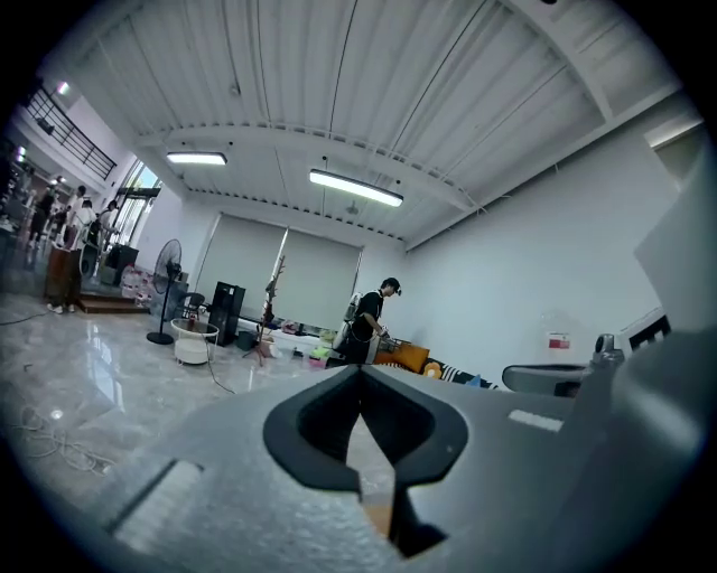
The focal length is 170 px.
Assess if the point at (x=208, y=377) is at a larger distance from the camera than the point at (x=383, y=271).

no

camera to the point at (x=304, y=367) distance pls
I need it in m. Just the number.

2.58

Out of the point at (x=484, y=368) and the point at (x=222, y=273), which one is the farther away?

point at (x=222, y=273)

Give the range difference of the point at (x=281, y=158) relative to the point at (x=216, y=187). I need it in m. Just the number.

-0.83

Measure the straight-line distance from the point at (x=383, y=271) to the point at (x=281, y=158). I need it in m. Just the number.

2.91

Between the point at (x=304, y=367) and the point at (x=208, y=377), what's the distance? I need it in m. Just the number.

1.46

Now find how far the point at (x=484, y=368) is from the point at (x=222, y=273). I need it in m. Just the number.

4.87

